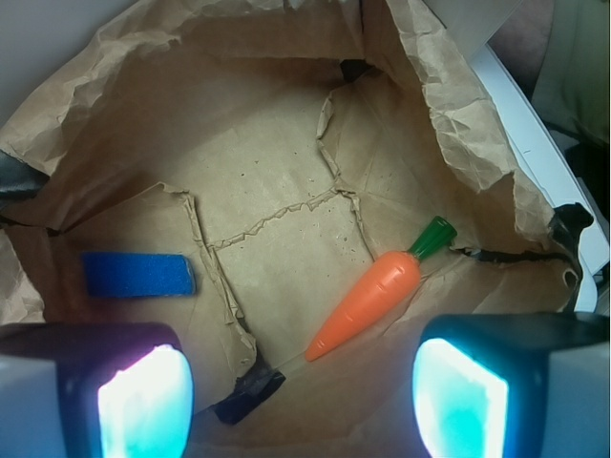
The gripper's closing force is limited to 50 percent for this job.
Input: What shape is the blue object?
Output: A rectangular block
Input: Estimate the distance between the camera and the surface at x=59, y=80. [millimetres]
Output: 141 mm
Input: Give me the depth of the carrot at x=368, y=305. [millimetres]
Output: 202 mm
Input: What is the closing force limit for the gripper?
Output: The closing force limit is 50 percent.
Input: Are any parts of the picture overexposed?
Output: Yes, the glowing cyan and white areas on the gripper fingertips are washed out.
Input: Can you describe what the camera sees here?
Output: The camera looks down into a space lined with crumpled brown paper, with pieces of black tape around it. An orange toy carrot with a green top and a blue block lie on the paper. Two gripper fingers with brightly glowing tips show at the bottom of the view.
